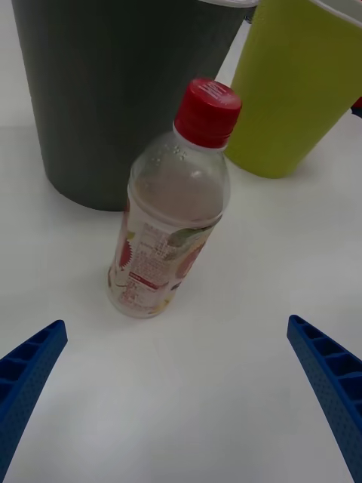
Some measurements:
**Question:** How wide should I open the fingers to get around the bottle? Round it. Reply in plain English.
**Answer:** I'd say 6 cm.

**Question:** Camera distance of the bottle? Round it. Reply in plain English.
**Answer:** It's about 17 cm away.

